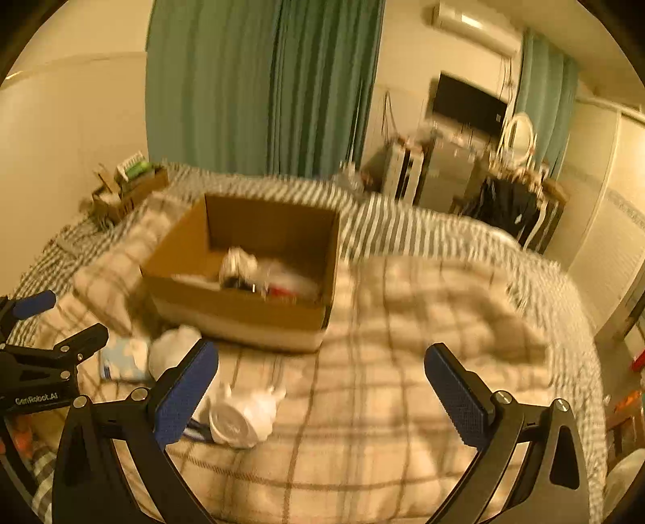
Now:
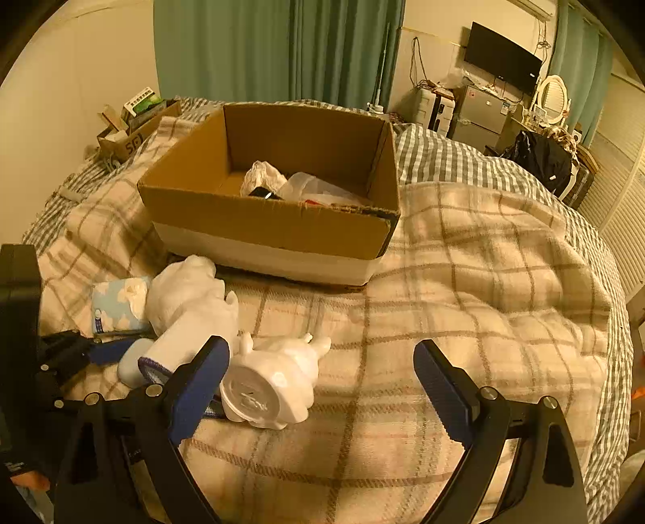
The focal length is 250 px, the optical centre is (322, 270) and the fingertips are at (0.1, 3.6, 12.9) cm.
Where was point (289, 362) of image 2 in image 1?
[255, 404]
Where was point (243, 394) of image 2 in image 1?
[224, 423]
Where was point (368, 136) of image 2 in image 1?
[322, 227]
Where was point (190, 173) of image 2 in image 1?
[178, 255]
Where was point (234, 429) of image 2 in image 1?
[218, 449]
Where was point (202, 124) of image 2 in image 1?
[187, 212]
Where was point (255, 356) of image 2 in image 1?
[232, 399]
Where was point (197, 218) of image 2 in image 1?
[188, 300]
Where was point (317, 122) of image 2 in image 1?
[282, 215]
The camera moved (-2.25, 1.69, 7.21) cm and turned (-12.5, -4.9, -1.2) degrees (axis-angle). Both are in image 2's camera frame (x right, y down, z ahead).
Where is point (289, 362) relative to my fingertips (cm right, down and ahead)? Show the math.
Same point in image 1: (255, 404)
Lens distortion: too large to triangulate
Estimated depth ~ 11.6 cm
Right of the camera ~ -1.6 cm
Down from the camera ~ 4.5 cm
Offset = (right, down, depth) - fingertips = (-1.6, 4.5, 11.6) - (0.1, 3.6, 12.9) = (-1.7, 0.9, -1.3) cm
If I closed now, would that point be between the fingertips? yes
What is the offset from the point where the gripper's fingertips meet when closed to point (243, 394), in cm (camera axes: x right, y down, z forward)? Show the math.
Same point in image 1: (224, 423)
Lens distortion: too large to triangulate
Estimated depth ~ 11.0 cm
Right of the camera ~ -4.0 cm
Down from the camera ~ 6.3 cm
Offset = (right, down, depth) - fingertips = (-4.0, 6.3, 11.0) - (0.1, 3.6, 12.9) = (-4.1, 2.7, -1.9) cm
If I closed now, would that point be between the fingertips? no
